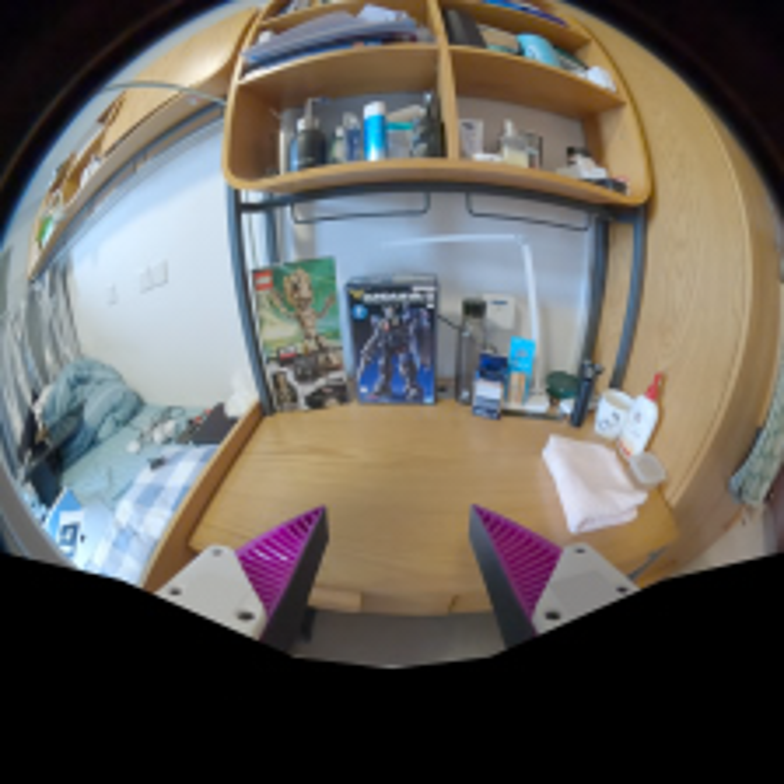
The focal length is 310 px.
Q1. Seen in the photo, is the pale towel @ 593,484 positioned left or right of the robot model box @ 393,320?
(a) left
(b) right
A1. b

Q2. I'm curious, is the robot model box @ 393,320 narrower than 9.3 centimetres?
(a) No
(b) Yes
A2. a

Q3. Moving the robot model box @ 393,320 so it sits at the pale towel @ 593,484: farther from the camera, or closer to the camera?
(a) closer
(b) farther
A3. a

